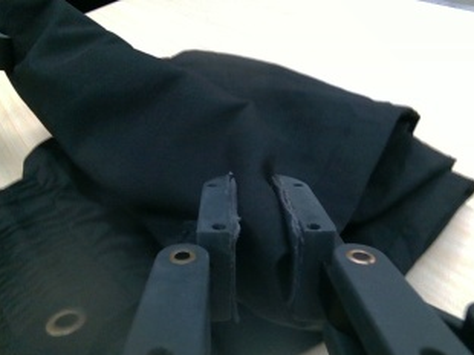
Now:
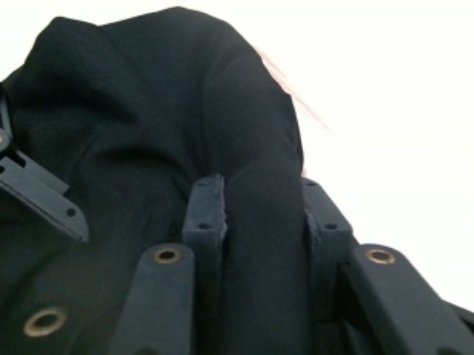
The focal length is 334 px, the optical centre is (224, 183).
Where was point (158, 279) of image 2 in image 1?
on the gripper
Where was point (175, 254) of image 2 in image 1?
on the gripper
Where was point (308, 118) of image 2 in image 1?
hidden
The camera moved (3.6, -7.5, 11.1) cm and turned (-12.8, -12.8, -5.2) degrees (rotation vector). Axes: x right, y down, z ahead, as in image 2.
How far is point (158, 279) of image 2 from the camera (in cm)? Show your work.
Same point in image 1: it moves with the camera, so can't triangulate
Estimated depth: about 6.1 cm
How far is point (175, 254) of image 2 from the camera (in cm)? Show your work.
Same point in image 1: it moves with the camera, so can't triangulate
Estimated depth: about 7.0 cm
